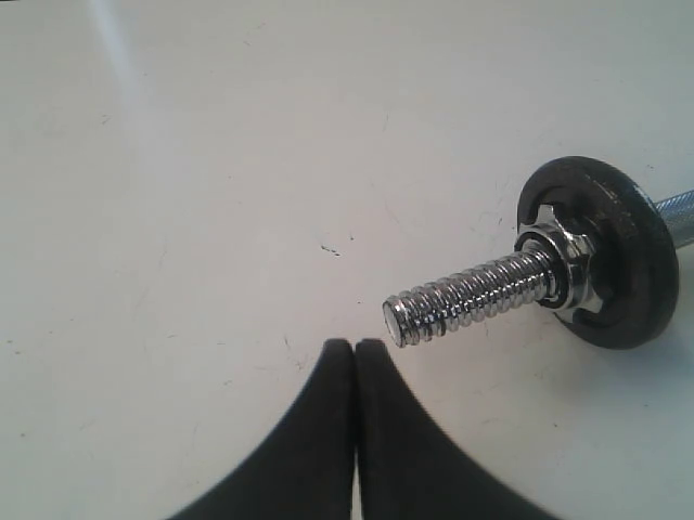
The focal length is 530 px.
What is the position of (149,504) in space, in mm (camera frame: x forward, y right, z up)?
(231, -84, -115)

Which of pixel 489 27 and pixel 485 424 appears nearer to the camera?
pixel 485 424

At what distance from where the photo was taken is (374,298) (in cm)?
29.5

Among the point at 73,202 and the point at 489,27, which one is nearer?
the point at 73,202

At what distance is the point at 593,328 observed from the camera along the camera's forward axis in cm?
24.8

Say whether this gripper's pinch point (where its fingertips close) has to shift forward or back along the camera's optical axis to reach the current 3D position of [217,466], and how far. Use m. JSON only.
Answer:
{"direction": "forward", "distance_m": 0.120}

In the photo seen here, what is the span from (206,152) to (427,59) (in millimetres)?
221

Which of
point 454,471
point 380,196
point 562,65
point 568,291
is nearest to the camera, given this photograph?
point 454,471

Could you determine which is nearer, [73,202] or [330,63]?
[73,202]

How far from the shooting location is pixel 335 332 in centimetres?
28.1

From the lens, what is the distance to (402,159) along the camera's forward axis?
38.3cm

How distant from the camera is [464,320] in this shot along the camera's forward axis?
0.223 m

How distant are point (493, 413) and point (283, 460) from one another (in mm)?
198

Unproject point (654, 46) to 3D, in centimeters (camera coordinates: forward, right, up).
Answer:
(47.3, 27.1, 16.7)

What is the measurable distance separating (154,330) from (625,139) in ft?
1.109

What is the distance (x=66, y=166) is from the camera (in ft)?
1.310

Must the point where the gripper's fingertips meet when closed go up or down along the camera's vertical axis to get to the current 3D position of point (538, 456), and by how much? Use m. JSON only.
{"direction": "down", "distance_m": 0.064}

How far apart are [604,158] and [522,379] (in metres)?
0.190

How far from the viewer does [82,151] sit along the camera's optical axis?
412mm

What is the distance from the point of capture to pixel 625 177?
22.2 centimetres

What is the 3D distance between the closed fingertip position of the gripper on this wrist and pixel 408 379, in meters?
0.151

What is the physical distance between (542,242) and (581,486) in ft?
0.338

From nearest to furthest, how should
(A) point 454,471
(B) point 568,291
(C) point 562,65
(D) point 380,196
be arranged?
(A) point 454,471
(B) point 568,291
(D) point 380,196
(C) point 562,65

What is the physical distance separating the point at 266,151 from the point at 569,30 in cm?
31.5

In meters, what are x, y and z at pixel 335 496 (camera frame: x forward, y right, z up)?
(0.063, -0.001, -0.031)

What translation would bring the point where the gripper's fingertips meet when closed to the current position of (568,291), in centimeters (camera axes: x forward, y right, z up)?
(11.3, 9.5, 0.8)

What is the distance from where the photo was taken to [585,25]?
1.665 feet
